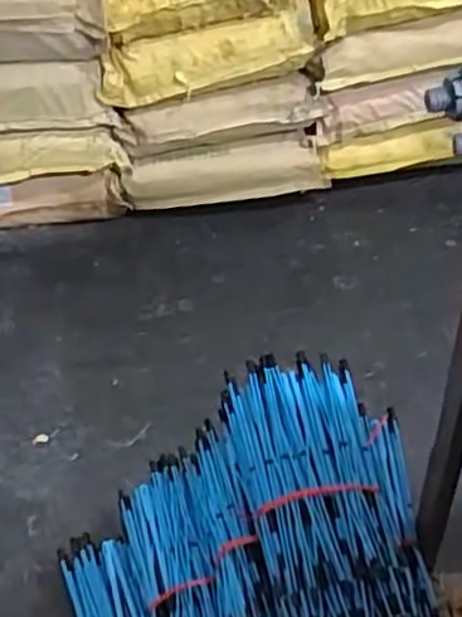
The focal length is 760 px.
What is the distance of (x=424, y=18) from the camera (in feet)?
4.504

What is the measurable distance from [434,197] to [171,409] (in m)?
0.689

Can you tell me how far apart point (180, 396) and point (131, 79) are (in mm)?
590

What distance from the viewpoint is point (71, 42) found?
4.268ft

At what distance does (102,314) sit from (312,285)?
39.5 centimetres

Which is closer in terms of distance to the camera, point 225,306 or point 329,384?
point 329,384

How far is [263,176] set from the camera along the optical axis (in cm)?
152.8

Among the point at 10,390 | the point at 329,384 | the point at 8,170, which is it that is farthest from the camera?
the point at 8,170

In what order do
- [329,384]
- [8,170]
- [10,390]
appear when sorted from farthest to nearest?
[8,170]
[10,390]
[329,384]

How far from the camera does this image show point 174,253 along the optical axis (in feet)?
4.809

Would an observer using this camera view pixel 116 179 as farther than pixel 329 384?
Yes

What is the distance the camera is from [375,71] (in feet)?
4.646

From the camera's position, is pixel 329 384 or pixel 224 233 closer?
pixel 329 384

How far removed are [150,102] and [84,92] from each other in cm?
12.2

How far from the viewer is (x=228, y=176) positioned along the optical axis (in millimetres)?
1520

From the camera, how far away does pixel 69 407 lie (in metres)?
1.274

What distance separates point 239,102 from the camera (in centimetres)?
142.8

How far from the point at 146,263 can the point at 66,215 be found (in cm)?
21.3

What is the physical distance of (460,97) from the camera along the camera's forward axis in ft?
1.315

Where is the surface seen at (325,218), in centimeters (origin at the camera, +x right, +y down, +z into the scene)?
(19.1, -18.4, 153.4)

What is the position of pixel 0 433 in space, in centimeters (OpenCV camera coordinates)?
(-36.4, 19.7, 120.5)

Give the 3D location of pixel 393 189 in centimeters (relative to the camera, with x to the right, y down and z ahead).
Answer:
(33.0, -24.3, 153.4)

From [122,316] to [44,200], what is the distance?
0.318 m
